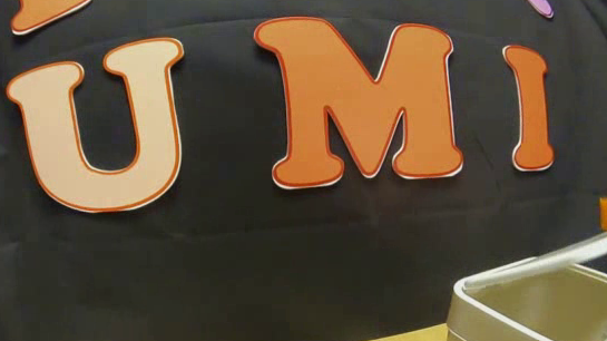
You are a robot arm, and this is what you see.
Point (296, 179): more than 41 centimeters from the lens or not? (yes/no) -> yes
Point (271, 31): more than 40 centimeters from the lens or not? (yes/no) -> yes
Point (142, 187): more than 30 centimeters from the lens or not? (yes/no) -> yes
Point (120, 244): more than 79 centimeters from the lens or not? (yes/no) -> no
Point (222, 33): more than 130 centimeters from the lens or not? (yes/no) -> no
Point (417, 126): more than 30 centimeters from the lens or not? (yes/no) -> yes
